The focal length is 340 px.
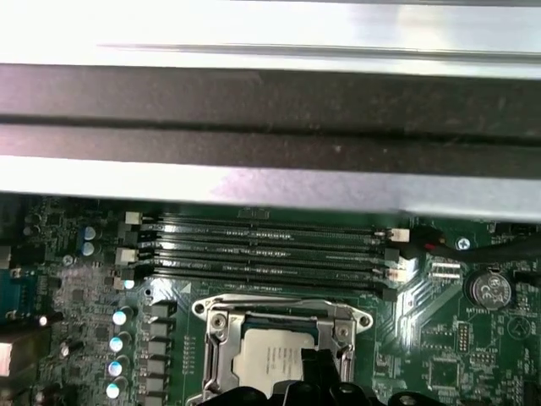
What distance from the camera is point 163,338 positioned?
189mm

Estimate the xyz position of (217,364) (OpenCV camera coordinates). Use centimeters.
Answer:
(-3.0, 8.7, 18.5)

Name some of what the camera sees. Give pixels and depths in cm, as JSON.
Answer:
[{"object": "round coin battery", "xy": [490, 288], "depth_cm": 18.3}, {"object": "chip", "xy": [270, 359], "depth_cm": 18.5}]

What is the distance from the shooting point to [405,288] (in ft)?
0.624

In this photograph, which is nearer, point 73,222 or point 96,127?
point 96,127

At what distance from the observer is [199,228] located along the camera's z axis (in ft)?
0.623

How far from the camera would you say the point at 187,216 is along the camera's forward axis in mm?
190

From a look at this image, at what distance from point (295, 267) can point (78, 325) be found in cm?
12.9

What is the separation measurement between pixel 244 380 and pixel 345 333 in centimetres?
6.1

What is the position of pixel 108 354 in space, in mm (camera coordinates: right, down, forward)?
(-93, 84, 190)

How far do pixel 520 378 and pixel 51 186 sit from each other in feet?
0.783

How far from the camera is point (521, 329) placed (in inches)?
7.30

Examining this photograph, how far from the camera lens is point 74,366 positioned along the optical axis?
7.50 inches

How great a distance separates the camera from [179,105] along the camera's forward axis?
0.155ft

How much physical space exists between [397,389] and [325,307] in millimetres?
64

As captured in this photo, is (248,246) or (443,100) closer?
(443,100)

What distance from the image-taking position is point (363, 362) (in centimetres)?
19.3
